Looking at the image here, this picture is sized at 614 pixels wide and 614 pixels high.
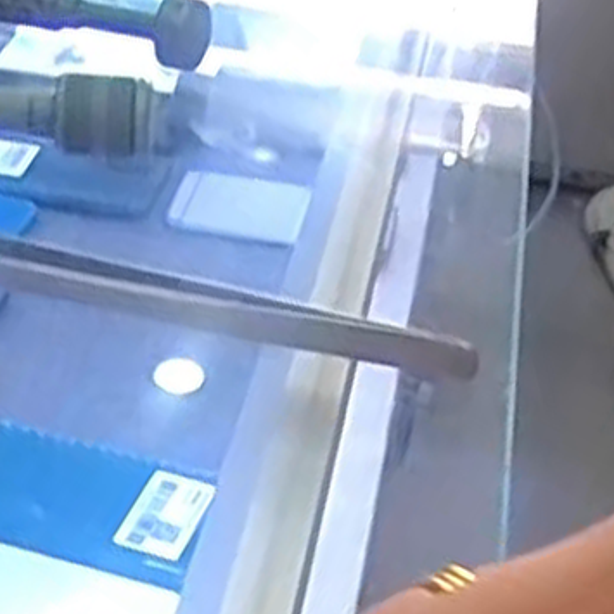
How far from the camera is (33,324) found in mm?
721

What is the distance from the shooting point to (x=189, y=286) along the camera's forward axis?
0.803 ft

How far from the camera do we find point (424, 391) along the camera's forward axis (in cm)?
103.4

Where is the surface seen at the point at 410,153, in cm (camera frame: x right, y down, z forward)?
(7.0, -10.4, 88.7)

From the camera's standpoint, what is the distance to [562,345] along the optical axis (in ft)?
5.59

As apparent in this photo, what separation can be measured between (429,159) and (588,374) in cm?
89.8

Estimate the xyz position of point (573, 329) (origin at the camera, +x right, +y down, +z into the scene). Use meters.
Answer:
(0.354, 0.030, 1.746)

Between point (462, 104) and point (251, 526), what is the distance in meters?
0.73

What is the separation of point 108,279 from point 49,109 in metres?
0.06

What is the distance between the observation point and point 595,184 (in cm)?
202.6

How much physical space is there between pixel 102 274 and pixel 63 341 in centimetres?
47.4

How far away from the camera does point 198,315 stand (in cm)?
24.3

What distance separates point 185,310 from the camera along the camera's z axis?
0.24 metres

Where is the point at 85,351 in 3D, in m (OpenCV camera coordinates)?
(-0.119, 0.024, 0.703)

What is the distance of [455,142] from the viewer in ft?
2.97

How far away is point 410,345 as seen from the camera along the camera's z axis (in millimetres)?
236
